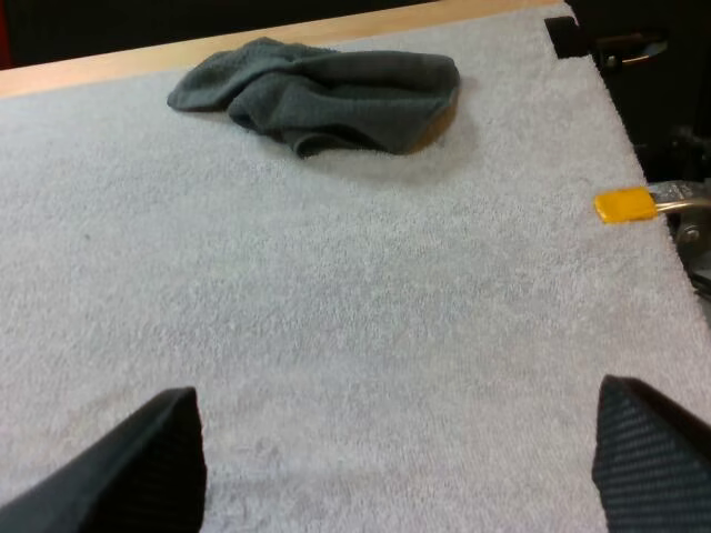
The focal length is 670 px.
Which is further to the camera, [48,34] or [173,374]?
[48,34]

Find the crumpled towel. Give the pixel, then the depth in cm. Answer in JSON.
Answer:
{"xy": [321, 94], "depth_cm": 48.5}

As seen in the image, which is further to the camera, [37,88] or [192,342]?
[37,88]

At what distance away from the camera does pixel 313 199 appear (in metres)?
0.460

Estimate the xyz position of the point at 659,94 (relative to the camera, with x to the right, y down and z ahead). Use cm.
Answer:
(42.4, -26.1, 97.8)

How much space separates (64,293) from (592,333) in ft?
1.051

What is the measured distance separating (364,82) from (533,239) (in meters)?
0.182

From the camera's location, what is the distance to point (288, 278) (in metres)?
0.416

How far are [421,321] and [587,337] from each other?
8.8cm

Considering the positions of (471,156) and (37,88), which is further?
(37,88)

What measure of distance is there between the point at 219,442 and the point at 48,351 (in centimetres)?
13.0

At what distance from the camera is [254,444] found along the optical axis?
1.122ft

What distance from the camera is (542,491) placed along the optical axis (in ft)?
1.005

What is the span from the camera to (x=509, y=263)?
1.304 ft

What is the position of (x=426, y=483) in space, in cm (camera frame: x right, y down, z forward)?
(2.9, 9.7, 31.7)

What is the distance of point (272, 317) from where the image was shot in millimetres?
398

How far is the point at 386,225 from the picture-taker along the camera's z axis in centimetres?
43.3

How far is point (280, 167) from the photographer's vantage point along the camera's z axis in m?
0.488
